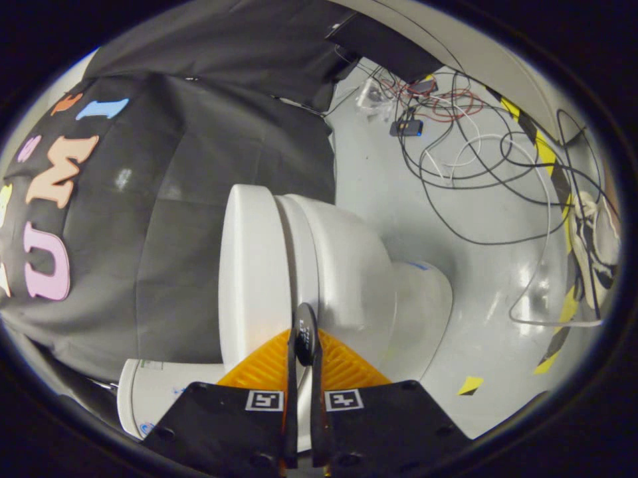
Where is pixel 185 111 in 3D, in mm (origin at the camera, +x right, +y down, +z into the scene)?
(-539, -617, 617)

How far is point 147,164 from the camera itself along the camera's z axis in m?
0.529

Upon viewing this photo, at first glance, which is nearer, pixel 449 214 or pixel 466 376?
pixel 466 376

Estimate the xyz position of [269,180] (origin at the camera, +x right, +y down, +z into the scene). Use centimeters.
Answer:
(-18.0, -25.0, 76.3)

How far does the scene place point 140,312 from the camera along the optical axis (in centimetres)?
45.4

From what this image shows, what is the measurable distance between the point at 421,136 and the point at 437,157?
3.82 inches

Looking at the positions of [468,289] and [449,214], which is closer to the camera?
[468,289]

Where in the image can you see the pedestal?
[423, 299]

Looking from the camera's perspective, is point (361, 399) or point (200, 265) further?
point (200, 265)

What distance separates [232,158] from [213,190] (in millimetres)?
169

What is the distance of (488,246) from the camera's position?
309 millimetres

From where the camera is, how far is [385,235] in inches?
22.15

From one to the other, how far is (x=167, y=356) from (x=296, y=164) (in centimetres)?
92.8

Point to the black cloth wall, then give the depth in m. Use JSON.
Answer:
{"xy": [177, 199], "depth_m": 0.583}

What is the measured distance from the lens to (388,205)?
1.858ft

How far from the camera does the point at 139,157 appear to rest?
20.08 inches

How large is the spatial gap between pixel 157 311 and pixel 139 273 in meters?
0.142

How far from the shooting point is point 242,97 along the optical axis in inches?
29.66

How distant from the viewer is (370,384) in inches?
2.91
